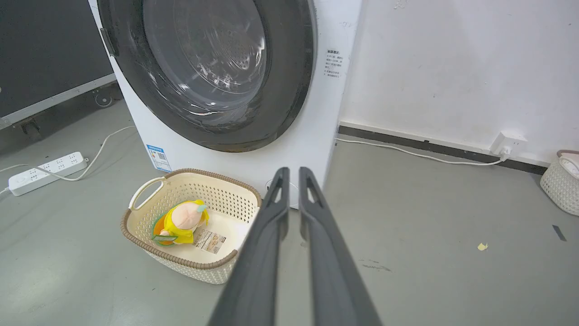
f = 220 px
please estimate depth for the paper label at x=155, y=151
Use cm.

73.0 centimetres from the camera.

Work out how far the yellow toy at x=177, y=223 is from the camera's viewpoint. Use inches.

Close to 20.5 inches.

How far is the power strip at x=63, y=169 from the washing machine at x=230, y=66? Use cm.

Looks like 79.2 centimetres.

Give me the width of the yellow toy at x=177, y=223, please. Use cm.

Best guess: 9.9 centimetres.

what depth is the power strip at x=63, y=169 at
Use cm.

The power strip at x=63, y=169 sits about 79.4 centimetres away.

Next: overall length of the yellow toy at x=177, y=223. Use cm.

Roughly 14.1 centimetres at its longest.

